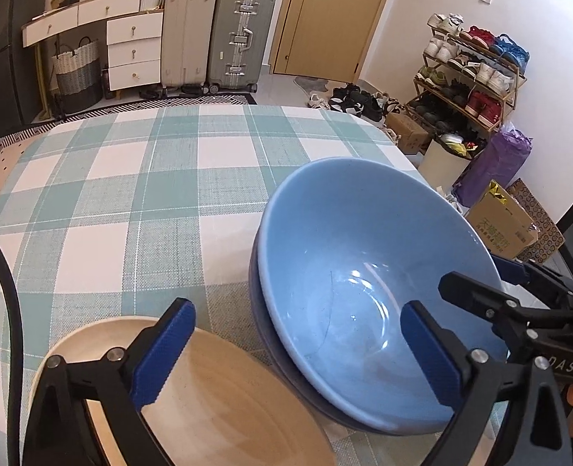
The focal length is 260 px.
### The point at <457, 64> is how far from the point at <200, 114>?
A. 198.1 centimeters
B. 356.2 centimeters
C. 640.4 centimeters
A.

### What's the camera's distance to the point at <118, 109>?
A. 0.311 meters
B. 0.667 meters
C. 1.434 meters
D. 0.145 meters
C.

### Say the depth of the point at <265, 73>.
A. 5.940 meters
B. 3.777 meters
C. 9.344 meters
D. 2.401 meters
D.

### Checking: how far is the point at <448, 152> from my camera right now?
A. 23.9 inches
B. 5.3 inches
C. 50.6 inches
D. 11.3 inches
C.

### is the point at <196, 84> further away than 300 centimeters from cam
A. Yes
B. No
B.

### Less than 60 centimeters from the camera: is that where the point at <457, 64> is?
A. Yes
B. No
B.

